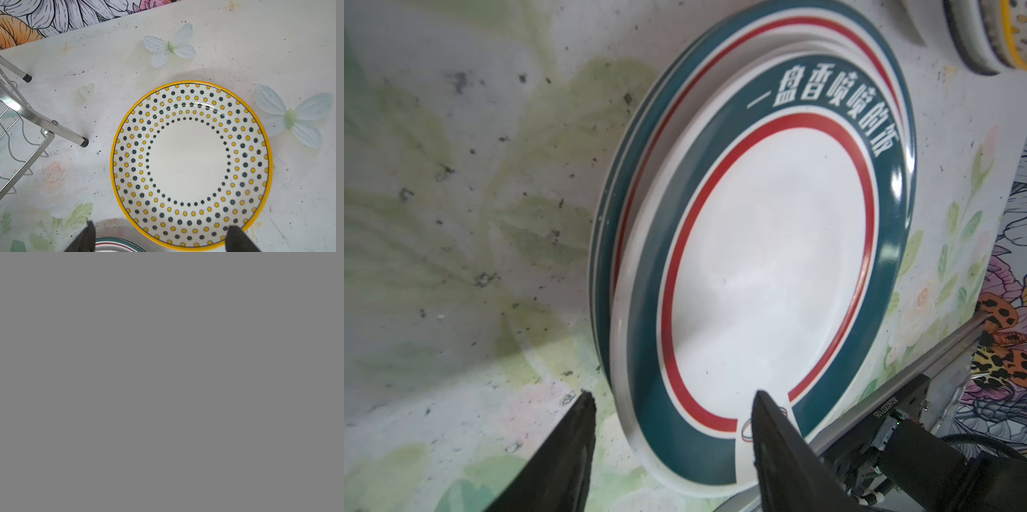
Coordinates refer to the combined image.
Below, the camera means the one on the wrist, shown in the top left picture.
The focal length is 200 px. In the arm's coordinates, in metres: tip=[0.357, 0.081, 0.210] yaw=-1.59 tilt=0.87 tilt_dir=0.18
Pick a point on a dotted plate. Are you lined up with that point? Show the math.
Dotted plate: pixel (188, 163)
Going straight down, the gripper lands at: (194, 218)
Error right in the picture ~ -0.005 m
Error up in the picture ~ 0.069 m
Picture right, in the arm's axes = (cos(yaw), sin(yaw)) = (cos(-1.59), sin(-1.59)) = (-0.019, -1.000)
Picture up, in the arm's axes = (-sin(yaw), cos(yaw)) = (1.000, -0.019)
Move = error right * picture right + error up * picture up = -0.005 * (-0.019, -1.000) + 0.069 * (1.000, -0.019) = (0.069, 0.004) m
New position = tip + move = (0.357, 0.081) + (0.069, 0.004) = (0.426, 0.085) m
Distance to move = sqrt(0.069**2 + 0.004**2) = 0.069 m
Lined up (within 0.02 m)? 0.069 >= 0.02, so no
